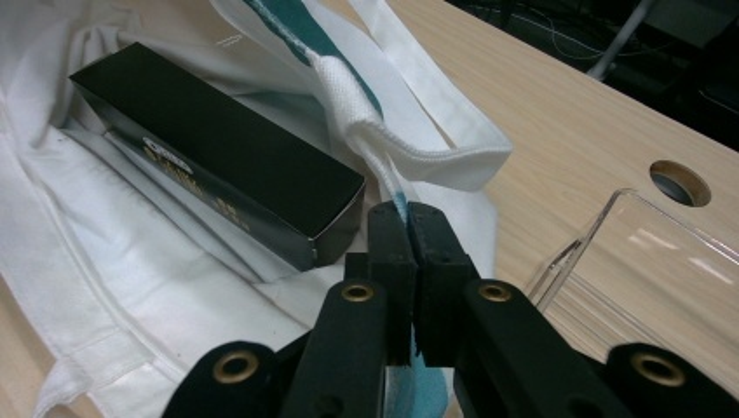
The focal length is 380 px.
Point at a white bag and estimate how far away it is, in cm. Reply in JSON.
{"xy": [145, 284], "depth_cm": 19.6}
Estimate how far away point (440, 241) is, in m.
0.086
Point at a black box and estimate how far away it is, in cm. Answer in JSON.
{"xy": [281, 188], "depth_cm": 19.3}
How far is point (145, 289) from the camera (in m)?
0.194
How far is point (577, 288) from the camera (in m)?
0.244
